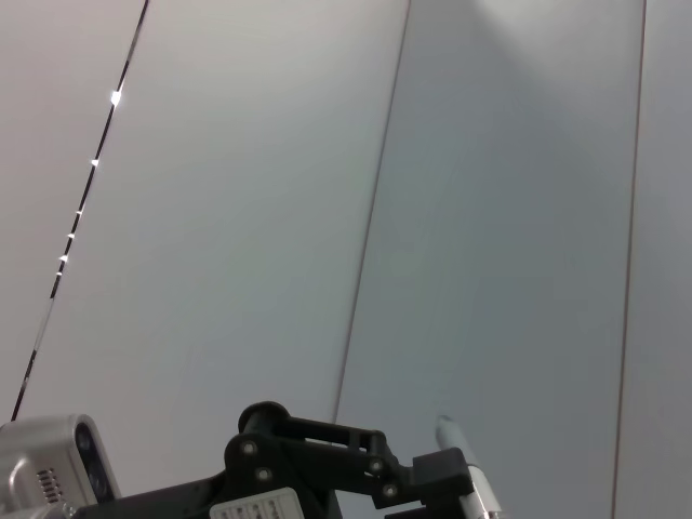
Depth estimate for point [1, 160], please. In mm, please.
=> 698 mm
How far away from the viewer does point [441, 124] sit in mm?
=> 876 mm
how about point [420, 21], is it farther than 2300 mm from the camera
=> No
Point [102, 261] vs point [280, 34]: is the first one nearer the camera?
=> Yes
